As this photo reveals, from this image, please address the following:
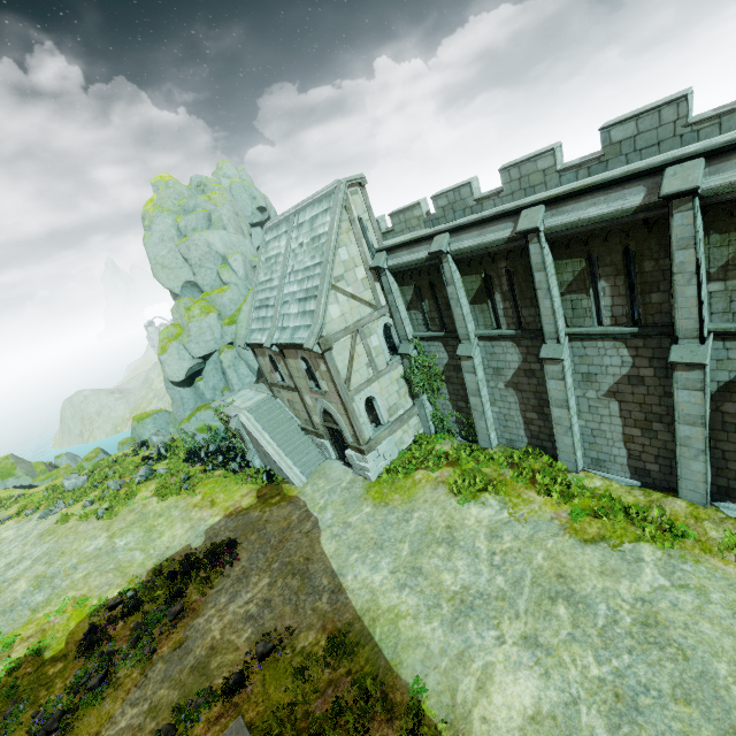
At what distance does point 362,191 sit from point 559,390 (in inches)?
479

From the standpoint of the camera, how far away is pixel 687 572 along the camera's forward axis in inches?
385

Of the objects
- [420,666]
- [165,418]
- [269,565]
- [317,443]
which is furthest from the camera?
[165,418]

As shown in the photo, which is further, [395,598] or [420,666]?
[395,598]

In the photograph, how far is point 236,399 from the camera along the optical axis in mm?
25859

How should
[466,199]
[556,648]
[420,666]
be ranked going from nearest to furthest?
[556,648] < [420,666] < [466,199]

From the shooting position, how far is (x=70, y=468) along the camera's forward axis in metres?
33.7

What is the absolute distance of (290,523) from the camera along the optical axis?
17562 millimetres

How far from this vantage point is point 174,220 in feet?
94.8

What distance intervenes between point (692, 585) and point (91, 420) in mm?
84081

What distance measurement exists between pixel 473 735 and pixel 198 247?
30544mm

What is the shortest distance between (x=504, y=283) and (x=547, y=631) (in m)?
10.9

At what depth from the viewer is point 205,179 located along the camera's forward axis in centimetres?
3809

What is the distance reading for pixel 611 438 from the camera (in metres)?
13.1

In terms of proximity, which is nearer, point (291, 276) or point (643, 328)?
point (643, 328)

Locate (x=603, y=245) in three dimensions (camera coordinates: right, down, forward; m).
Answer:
(6.96, -3.62, 10.89)

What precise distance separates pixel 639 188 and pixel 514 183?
21.0ft

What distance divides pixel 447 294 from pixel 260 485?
1504cm

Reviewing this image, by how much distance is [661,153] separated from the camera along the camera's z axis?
11.7 meters

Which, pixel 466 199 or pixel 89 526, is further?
pixel 89 526

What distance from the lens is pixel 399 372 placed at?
1931 cm

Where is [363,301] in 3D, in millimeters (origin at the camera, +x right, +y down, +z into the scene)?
(-192, -3159, 17578)

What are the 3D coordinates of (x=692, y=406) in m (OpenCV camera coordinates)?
(9.26, 1.10, 10.49)
